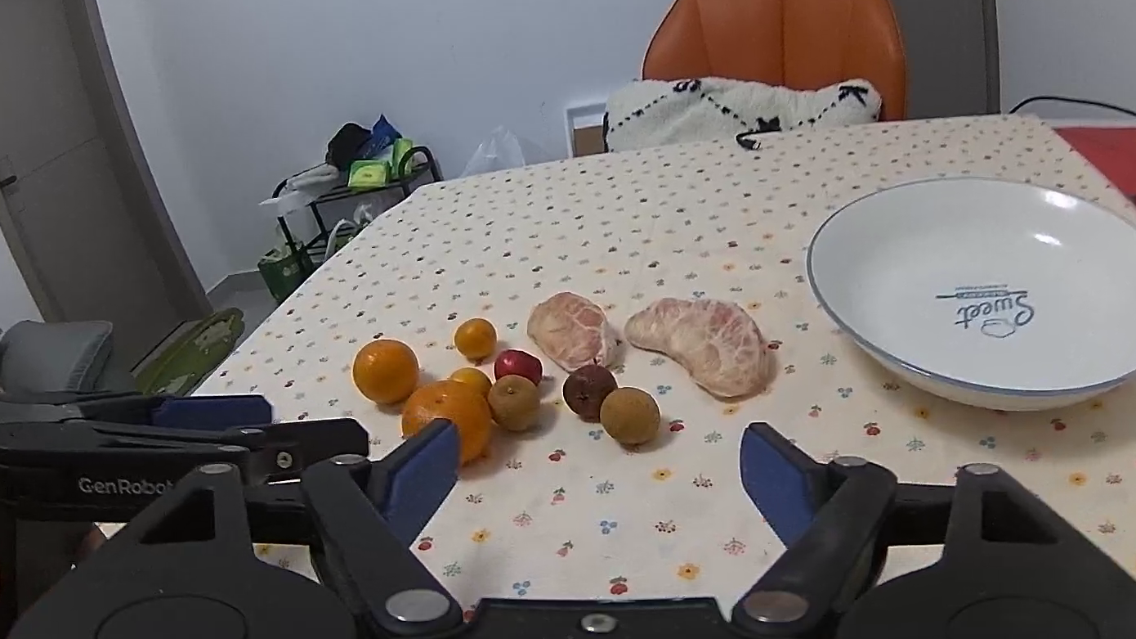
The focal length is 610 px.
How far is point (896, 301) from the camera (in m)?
0.30
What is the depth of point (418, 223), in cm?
59.3
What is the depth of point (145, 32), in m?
1.97
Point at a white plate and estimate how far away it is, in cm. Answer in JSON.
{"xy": [991, 292], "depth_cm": 28.2}
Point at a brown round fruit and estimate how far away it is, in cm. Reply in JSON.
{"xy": [588, 384], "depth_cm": 27.9}
